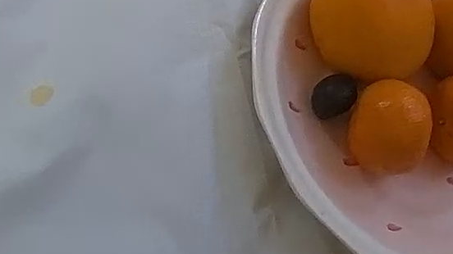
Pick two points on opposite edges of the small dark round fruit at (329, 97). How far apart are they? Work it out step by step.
Real span ~ 2.3 cm
Edge pixels: (311, 104), (357, 87)
Span in the image = sqrt((357 - 311)**2 + (104 - 87)**2) = 49 px
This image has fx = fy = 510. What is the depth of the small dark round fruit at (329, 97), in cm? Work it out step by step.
Distance from the camera = focal length * real span / span in the image = 510 * 2.3 / 49 = 23.9 cm
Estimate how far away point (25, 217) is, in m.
0.171
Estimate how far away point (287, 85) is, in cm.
23.0
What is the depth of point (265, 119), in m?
0.201
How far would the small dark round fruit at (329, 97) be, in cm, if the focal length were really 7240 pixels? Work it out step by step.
Distance from the camera = focal length * real span / span in the image = 7240 * 2.3 / 49 = 339.8 cm
